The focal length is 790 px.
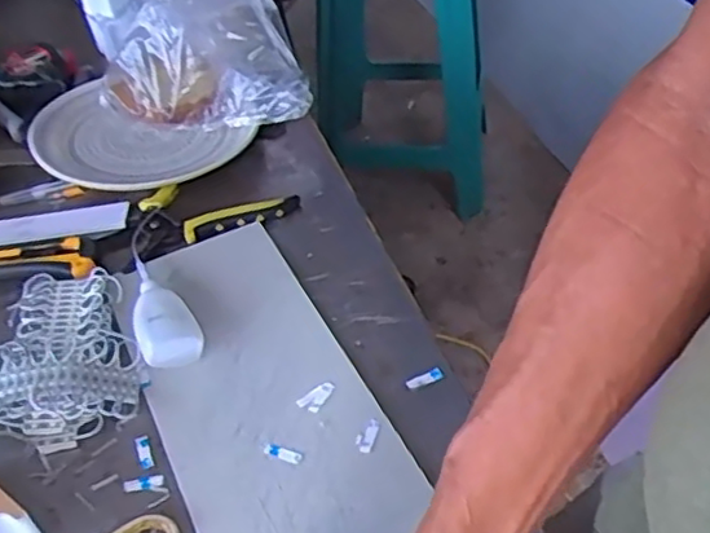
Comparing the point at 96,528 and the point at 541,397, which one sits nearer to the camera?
the point at 541,397

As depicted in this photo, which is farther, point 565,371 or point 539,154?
point 539,154

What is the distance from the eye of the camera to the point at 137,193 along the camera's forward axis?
0.690 m

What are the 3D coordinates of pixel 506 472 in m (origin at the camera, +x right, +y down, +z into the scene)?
(0.061, 0.084, 0.322)

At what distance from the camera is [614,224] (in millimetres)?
330

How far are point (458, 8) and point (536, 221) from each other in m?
0.479

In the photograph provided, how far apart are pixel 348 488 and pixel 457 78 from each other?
1352mm

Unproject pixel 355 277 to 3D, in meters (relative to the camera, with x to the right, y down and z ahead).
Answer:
(0.000, 0.009, 0.627)

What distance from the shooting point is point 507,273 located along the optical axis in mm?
1615

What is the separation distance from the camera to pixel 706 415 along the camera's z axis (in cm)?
25.9

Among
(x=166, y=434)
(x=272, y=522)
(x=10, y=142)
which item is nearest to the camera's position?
(x=272, y=522)

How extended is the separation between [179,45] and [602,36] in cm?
147.1

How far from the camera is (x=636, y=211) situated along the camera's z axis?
327mm

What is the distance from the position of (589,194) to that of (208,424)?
1.015 feet

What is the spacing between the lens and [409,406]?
1.762 feet

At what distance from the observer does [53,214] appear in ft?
2.276

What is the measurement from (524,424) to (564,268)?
6.8 cm

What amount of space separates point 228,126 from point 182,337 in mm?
259

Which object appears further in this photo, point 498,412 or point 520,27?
point 520,27

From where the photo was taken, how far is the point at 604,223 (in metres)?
0.332

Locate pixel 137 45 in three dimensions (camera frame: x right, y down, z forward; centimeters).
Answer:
(-20.4, -20.7, 73.9)

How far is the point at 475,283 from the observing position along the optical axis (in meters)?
1.592

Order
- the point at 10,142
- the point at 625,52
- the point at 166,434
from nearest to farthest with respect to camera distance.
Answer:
1. the point at 166,434
2. the point at 10,142
3. the point at 625,52
